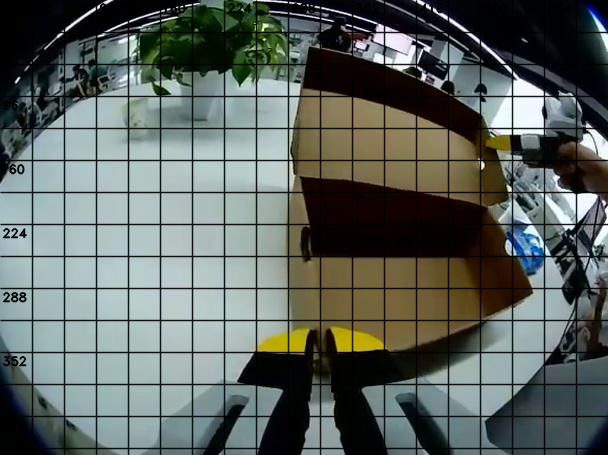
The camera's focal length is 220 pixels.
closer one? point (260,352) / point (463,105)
It looks like point (260,352) is nearer.

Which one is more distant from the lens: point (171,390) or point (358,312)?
That would be point (358,312).

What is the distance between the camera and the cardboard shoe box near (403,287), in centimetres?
Estimated at 22.6 cm.

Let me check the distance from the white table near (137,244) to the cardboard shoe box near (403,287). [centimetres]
Looks like 32.1 cm.

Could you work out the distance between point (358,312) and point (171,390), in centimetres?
I'd say 19.7 cm.

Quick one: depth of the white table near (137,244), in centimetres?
Somewhere near 21.2 cm.

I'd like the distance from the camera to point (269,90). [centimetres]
It's about 70.5 cm away.

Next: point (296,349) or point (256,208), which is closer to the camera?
Point (296,349), I think.

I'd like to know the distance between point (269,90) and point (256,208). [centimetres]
About 64.6 cm apart.

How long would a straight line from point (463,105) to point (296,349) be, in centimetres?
Best guess: 37.1 cm.

